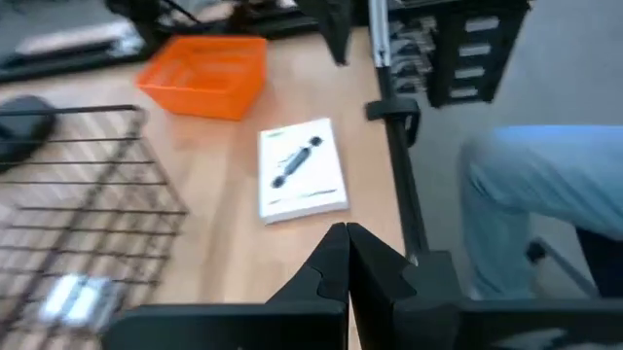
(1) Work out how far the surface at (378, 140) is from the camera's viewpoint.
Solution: 0.349 meters
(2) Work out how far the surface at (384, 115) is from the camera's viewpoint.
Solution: 0.364 meters
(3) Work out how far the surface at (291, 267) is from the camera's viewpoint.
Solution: 0.279 meters
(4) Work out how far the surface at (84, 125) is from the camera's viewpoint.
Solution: 0.467 meters
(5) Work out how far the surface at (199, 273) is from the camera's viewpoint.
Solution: 0.291 meters
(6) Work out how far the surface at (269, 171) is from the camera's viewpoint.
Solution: 0.329 meters
